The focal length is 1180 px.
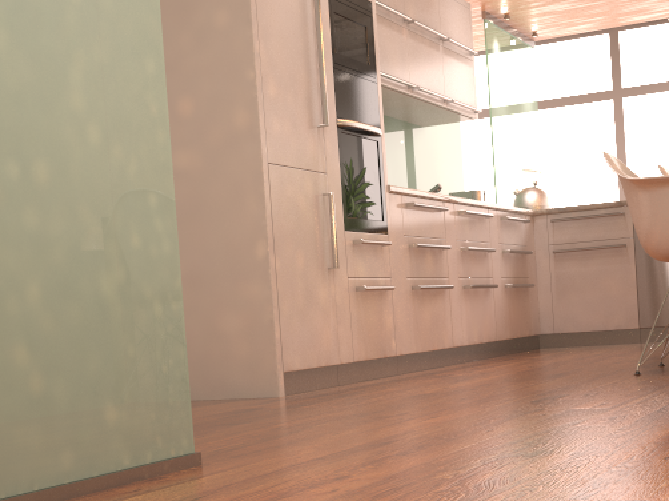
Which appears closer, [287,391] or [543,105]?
[287,391]

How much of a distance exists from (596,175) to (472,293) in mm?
6547

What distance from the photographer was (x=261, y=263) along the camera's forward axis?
4526mm

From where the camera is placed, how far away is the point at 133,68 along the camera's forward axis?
2.36m

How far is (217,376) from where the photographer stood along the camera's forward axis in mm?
4607

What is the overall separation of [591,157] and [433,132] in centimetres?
498

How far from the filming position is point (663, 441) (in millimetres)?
2256

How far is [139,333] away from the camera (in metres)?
2.28

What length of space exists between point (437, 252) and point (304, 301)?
5.01ft

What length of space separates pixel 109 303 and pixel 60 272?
0.15 m

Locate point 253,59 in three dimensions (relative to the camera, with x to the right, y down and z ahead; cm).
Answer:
(-31, -72, 456)

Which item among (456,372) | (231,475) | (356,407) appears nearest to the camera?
(231,475)

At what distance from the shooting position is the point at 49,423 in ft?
6.63

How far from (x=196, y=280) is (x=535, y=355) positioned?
8.86ft

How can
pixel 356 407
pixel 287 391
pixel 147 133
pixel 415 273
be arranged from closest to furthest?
1. pixel 147 133
2. pixel 356 407
3. pixel 287 391
4. pixel 415 273

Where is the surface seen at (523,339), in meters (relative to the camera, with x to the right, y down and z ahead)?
(1.18, 0.56, 7.33)

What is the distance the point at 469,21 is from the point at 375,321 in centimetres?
316

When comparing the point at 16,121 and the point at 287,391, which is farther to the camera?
the point at 287,391

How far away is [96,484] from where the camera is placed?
6.90ft

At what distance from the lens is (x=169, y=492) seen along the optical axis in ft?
6.66

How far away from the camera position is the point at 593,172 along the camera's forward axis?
499 inches

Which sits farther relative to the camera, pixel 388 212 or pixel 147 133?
pixel 388 212

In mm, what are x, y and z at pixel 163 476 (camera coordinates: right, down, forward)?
(-335, 441, 2267)
